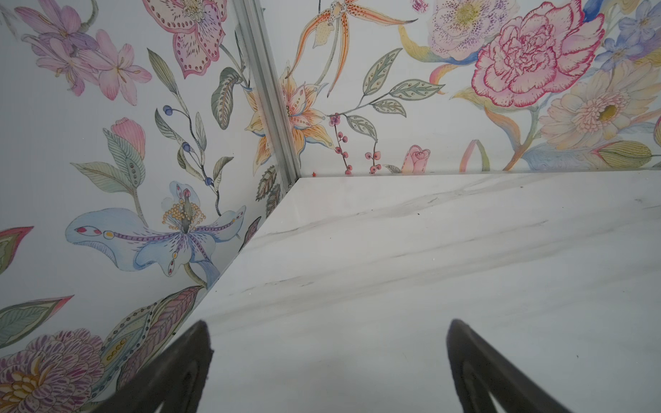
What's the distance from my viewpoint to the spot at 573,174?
0.369 m

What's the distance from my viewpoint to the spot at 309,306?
0.263 m

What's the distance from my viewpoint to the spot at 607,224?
0.282 m

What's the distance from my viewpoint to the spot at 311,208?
0.421 m

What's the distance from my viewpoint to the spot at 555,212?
0.313 m

